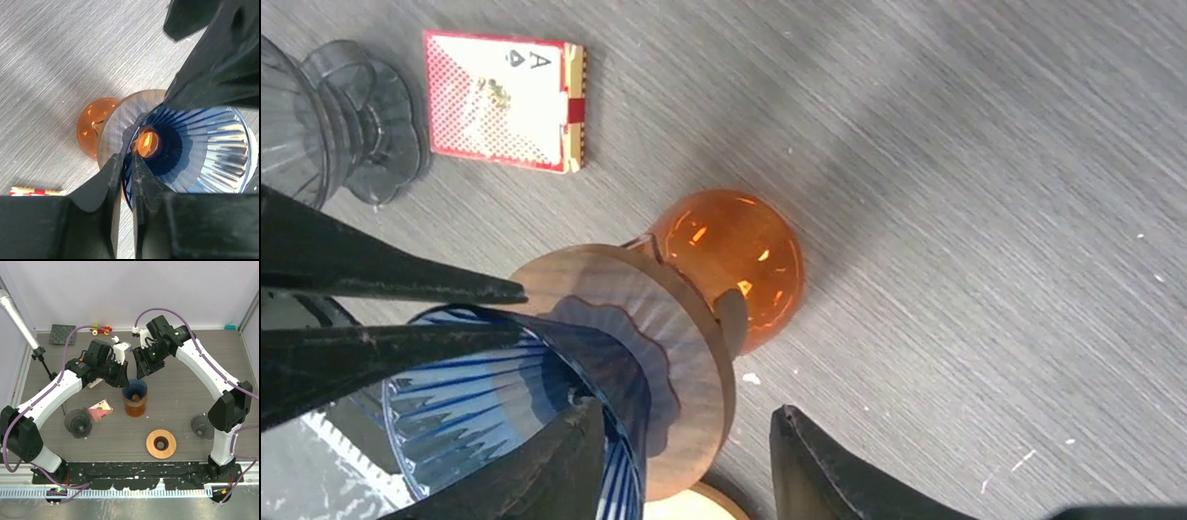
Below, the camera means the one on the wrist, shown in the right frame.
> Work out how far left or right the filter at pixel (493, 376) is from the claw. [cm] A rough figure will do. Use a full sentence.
Lining my fingers up with the filter at pixel (493, 376) takes a sideways move of 6 cm left.
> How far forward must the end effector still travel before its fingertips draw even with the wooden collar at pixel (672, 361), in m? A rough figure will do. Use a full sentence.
The fingertips would draw even with the wooden collar at pixel (672, 361) after a forward move of 0.04 m.
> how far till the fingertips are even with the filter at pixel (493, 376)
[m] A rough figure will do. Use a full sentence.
Depth-wise, along the approach, the filter at pixel (493, 376) lies in front of the fingers by 0.03 m.
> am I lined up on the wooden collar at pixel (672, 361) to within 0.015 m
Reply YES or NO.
NO
